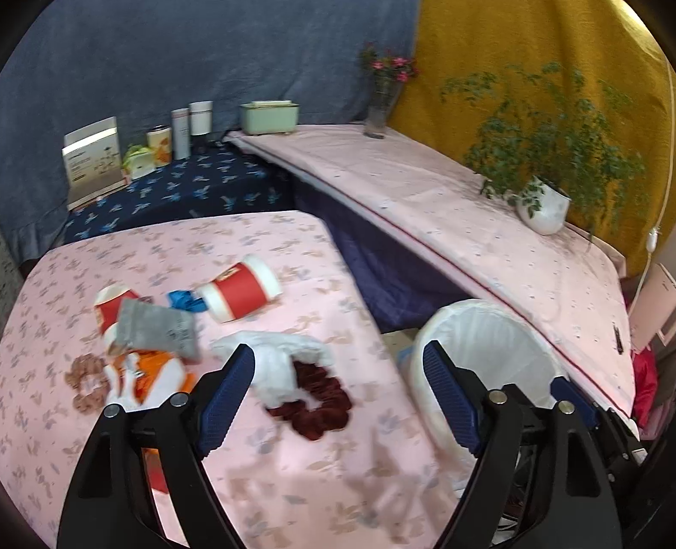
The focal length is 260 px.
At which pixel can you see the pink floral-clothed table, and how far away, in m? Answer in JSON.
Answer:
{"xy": [293, 475], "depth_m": 0.179}

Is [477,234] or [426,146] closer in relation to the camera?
[477,234]

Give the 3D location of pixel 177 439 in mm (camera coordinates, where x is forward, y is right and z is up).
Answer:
(54, -45, -47)

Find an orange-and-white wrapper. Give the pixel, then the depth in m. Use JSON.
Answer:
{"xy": [152, 378], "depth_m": 0.157}

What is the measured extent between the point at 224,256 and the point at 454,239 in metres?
0.383

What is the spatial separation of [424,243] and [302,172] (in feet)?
1.155

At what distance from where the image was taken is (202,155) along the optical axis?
79.4 centimetres

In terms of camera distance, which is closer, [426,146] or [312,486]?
[312,486]

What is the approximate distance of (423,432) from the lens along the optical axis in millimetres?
219

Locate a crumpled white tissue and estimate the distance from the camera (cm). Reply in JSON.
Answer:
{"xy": [276, 355], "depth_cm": 22.7}

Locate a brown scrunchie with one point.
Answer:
(86, 383)

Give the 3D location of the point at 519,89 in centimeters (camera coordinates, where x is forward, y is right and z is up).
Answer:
(56.1, 61.9, 62.6)

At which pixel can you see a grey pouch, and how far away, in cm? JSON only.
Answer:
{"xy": [159, 331], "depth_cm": 23.3}

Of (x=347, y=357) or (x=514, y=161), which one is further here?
(x=514, y=161)

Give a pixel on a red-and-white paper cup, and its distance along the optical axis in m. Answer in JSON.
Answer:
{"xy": [240, 293], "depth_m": 0.286}

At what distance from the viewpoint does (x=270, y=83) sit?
79.4cm

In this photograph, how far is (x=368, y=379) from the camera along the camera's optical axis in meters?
0.261

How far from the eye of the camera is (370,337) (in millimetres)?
303

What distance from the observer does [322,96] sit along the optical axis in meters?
0.950

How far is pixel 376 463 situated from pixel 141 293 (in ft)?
1.168

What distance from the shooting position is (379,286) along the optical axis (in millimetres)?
776

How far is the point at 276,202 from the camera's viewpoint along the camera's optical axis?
0.806m

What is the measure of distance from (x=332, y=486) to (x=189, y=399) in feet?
0.604
